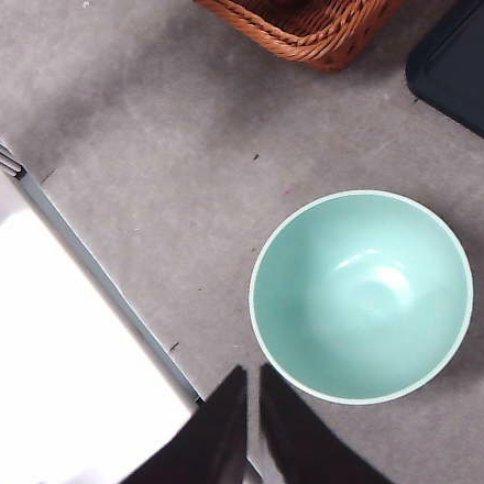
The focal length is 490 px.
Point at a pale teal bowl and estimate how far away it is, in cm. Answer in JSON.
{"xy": [360, 288], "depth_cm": 32.3}
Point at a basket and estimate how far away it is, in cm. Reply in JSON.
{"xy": [323, 33], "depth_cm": 31.9}
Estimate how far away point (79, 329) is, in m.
0.40
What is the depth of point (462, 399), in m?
0.28
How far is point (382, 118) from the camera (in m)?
0.35
